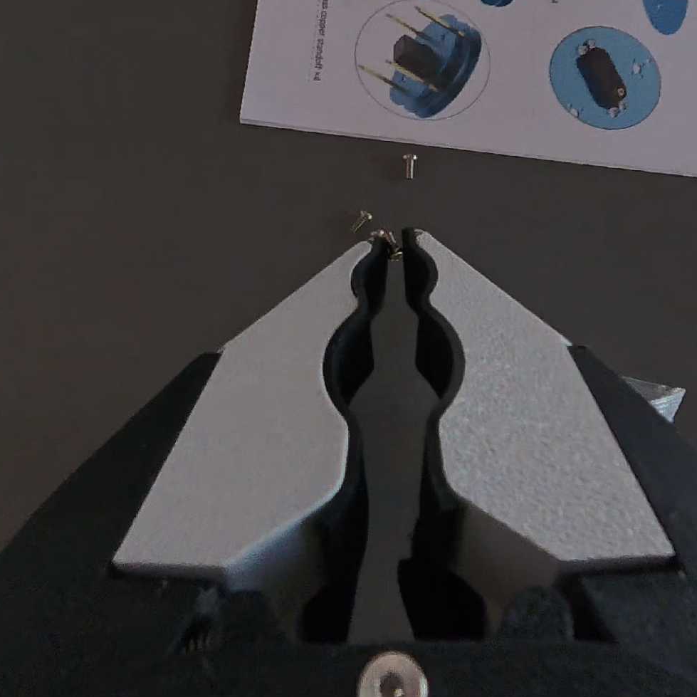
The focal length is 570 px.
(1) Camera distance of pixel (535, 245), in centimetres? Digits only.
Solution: 17.8
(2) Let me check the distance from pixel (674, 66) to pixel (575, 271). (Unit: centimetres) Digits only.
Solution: 8.7
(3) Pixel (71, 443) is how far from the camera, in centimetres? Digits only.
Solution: 17.1
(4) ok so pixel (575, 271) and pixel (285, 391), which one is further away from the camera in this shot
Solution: pixel (575, 271)
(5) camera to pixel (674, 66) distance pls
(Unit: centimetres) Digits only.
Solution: 18.4
